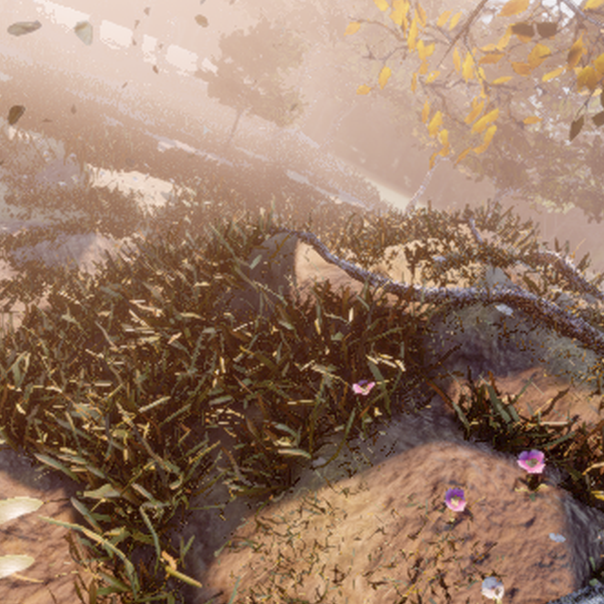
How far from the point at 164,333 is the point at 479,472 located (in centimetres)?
523

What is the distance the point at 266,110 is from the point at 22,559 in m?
36.8

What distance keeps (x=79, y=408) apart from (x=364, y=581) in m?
4.89

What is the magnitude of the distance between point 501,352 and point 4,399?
7854mm

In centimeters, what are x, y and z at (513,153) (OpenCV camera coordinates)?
(1530, -1061, 4352)

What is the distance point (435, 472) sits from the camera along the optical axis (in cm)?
700

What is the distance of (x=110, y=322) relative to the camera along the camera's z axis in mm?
11415

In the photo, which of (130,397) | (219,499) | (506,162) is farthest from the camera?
(506,162)

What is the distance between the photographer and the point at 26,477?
8.51m

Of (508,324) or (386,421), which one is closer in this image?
(386,421)

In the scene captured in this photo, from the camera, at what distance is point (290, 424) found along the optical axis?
792 centimetres

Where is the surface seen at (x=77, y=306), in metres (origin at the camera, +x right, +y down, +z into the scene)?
(-5.18, 0.14, 13.23)

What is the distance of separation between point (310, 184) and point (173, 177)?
22377 millimetres

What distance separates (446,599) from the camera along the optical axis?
585 cm

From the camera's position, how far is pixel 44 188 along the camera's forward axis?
20997 mm

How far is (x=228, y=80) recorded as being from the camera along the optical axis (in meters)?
37.7

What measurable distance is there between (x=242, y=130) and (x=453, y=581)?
65551 millimetres

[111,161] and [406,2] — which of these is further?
[111,161]

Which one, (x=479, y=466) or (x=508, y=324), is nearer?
(x=479, y=466)

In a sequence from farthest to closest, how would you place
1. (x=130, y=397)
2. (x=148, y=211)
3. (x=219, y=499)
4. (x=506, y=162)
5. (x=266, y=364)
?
(x=506, y=162) → (x=148, y=211) → (x=130, y=397) → (x=266, y=364) → (x=219, y=499)

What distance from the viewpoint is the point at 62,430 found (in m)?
8.52

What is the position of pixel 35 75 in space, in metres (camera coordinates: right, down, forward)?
(-18.91, -15.89, 41.62)

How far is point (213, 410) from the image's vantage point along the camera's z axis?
8764mm
